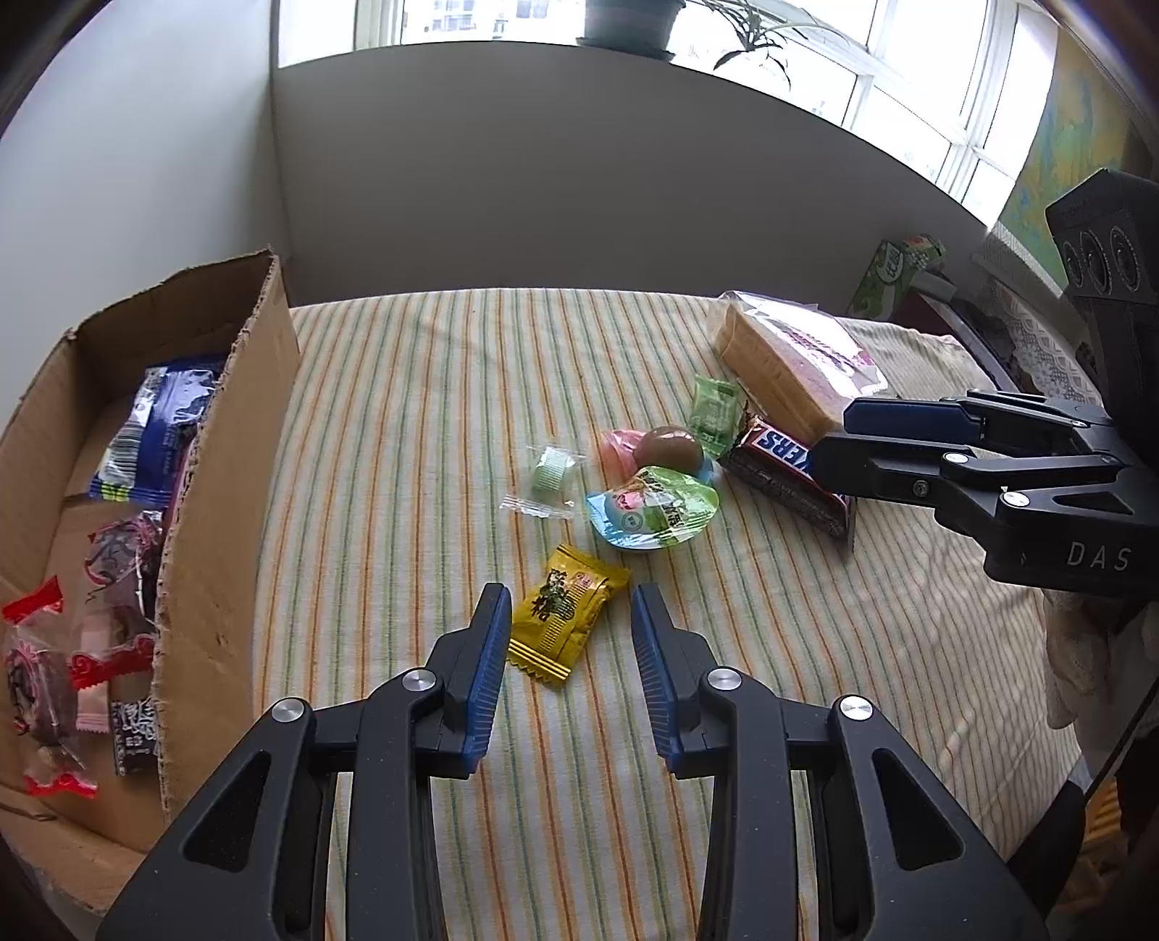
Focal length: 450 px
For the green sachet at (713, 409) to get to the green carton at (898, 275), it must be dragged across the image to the right.
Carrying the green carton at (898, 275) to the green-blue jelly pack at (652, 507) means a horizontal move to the left in the frame.
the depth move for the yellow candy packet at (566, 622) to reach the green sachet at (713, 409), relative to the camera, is farther
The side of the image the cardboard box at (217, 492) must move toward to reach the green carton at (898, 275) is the right.
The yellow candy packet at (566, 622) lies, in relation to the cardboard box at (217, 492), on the right side of it in the image.
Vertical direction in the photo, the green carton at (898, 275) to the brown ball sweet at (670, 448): down.
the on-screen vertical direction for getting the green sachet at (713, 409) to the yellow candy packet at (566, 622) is down
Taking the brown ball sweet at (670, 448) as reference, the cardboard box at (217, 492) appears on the left side in the photo.
